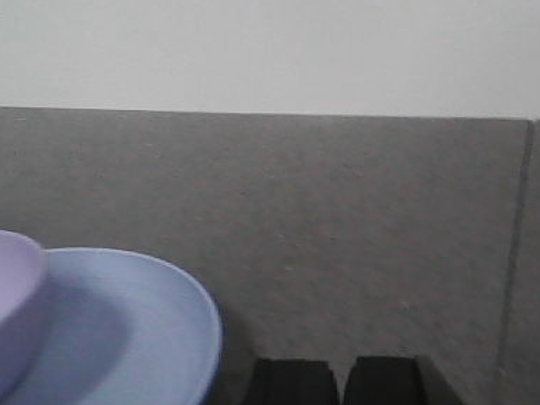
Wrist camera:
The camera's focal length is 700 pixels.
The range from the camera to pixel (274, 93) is 26 in.
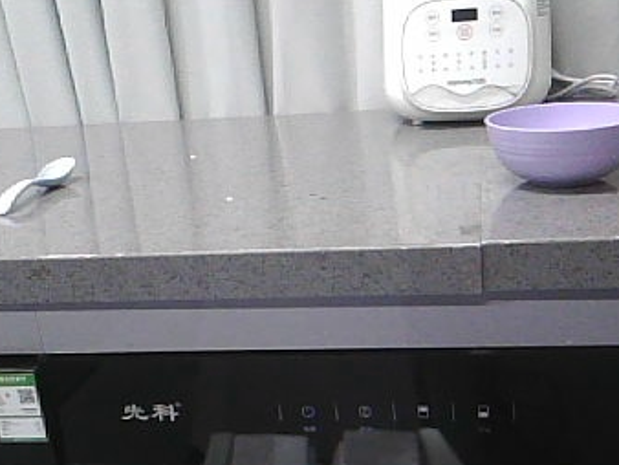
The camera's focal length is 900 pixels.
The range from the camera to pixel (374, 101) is 51 in.
